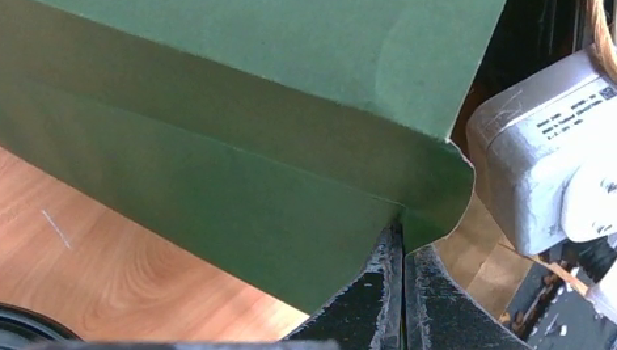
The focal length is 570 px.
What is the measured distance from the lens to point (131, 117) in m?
0.17

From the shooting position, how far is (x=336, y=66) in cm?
11.1

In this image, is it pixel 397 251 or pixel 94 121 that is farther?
pixel 94 121

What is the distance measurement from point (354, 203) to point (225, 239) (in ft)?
0.23

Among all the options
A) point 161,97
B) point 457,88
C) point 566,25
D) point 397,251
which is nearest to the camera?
point 457,88

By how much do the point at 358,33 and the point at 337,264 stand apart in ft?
0.24

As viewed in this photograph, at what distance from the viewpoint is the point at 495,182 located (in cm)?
12.8

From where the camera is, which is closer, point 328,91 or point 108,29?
point 328,91

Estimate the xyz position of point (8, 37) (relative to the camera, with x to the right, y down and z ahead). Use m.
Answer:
(-0.080, -0.038, 0.170)

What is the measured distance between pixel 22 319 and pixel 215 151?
89 millimetres

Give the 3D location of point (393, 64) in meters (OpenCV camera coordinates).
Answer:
(0.016, -0.021, 0.106)

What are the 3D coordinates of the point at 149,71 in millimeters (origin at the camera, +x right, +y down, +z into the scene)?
(-36, -24, 140)

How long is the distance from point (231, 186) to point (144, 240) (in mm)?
166

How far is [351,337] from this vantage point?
0.259ft

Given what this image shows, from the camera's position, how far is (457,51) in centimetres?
10.2

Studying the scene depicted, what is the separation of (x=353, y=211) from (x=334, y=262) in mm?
28

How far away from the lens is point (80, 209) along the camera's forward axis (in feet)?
1.01

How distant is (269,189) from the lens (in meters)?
0.15

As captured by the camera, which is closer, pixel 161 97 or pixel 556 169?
pixel 556 169

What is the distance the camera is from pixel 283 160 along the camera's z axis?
0.450 ft

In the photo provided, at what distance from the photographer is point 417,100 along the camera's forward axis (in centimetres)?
10.3

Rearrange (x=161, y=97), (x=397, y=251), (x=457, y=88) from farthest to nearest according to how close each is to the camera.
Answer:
(x=161, y=97) → (x=397, y=251) → (x=457, y=88)

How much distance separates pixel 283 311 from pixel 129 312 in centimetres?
7.9
